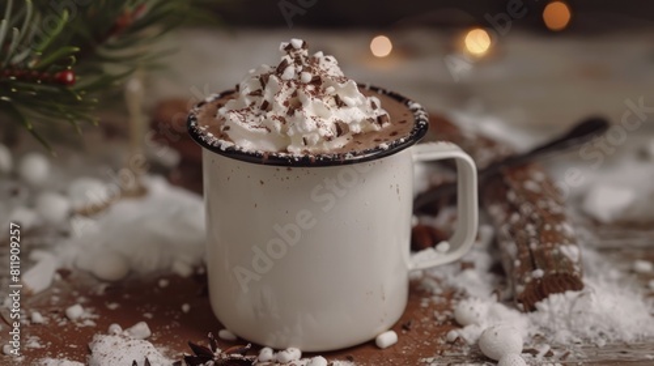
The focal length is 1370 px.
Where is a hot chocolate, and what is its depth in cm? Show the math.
Position in the image: (305, 113)
Opposite edges: (195, 110), (425, 118)
Size in pixels = √((425 − 195)² + (118 − 110)²) = 230 px
True size ≈ 8.5 cm
Distance = focal length × true size ÷ size in pixels = 1370 × 8.5 ÷ 230 = 50.6 cm
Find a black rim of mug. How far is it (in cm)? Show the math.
Position in the image: (313, 157)
Opposite edges: (195, 141), (425, 133)
Size in pixels = √((425 − 195)² + (141 − 133)²) = 230 px
True size ≈ 8.3 cm
Distance = focal length × true size ÷ size in pixels = 1370 × 8.3 ÷ 230 = 49.4 cm
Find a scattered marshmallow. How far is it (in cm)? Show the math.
Position in the image: (607, 201)
Opposite edges: (582, 207), (636, 198)
Size in pixels = √((636 − 582)² + (207 − 198)²) = 55 px
True size ≈ 2.5 cm
Distance = focal length × true size ÷ size in pixels = 1370 × 2.5 ÷ 55 = 62.3 cm
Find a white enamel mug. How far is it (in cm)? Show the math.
Position in the image: (319, 238)
Opposite edges: (209, 275), (476, 188)
Size in pixels = √((476 − 209)² + (275 − 188)²) = 281 px
True size ≈ 10.5 cm
Distance = focal length × true size ÷ size in pixels = 1370 × 10.5 ÷ 281 = 51.2 cm
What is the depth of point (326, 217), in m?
0.503
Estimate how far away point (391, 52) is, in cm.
83.3
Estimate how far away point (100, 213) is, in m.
0.628
